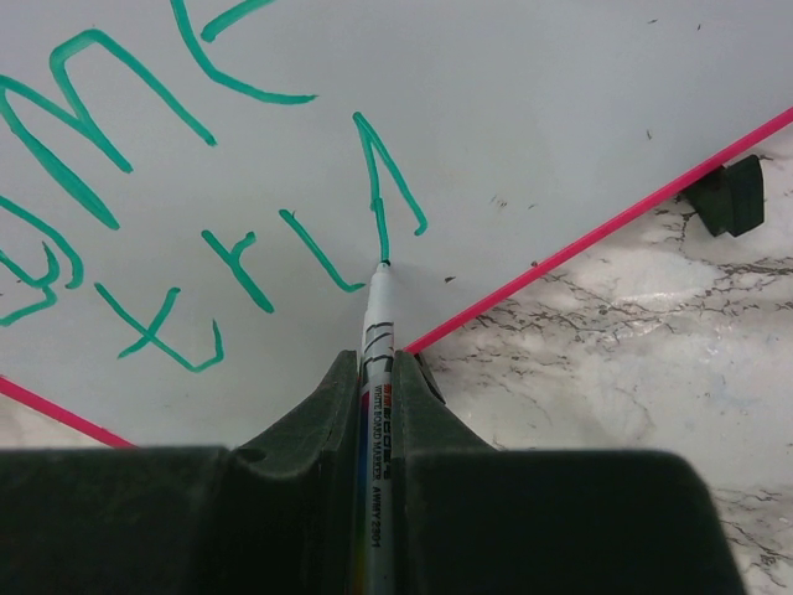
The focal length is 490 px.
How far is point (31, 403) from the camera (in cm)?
18.8
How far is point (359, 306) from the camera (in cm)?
19.7
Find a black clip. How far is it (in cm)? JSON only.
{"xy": [730, 197], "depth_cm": 18.4}
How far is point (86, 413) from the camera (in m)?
0.198
